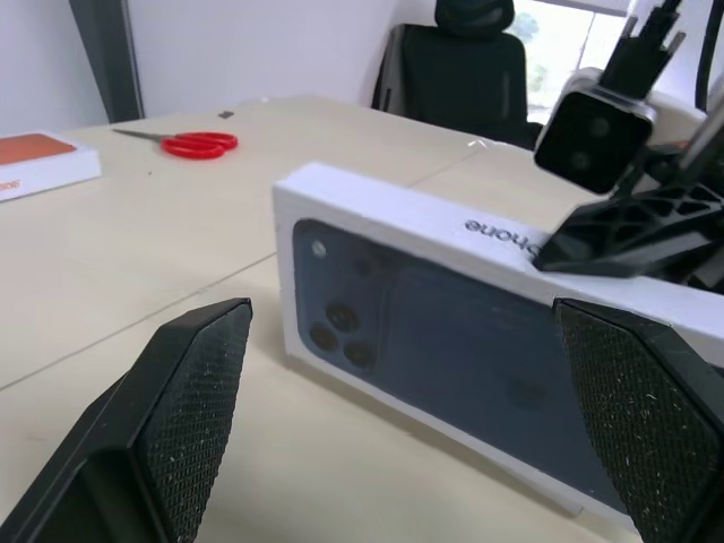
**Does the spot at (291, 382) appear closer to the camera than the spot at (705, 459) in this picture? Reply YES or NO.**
NO.

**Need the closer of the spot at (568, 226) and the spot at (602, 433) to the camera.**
spot at (602, 433)

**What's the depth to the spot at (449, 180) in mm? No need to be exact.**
541

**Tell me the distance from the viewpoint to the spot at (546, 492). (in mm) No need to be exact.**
196

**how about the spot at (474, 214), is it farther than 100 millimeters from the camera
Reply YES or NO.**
YES.

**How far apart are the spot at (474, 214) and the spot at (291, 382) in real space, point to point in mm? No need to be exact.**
135

